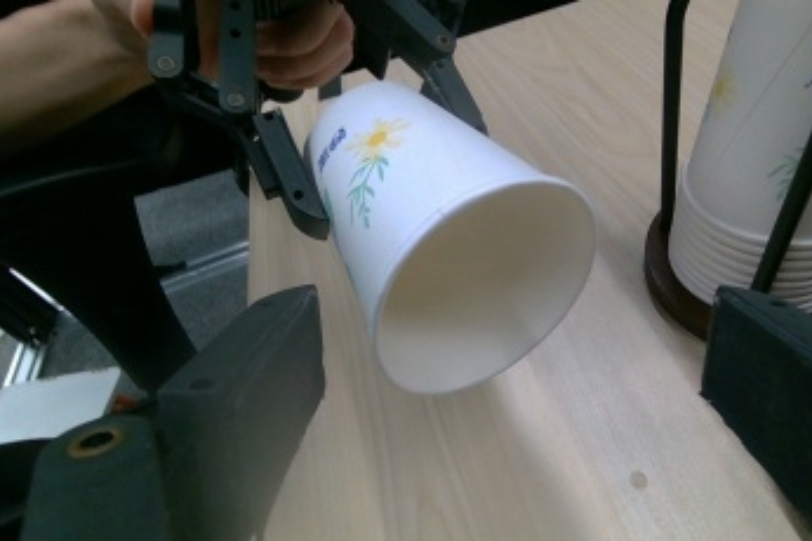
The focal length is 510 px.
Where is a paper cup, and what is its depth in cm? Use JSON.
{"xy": [507, 236], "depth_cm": 13.9}
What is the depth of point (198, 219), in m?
1.516
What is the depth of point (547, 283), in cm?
15.2
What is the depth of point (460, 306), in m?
0.152
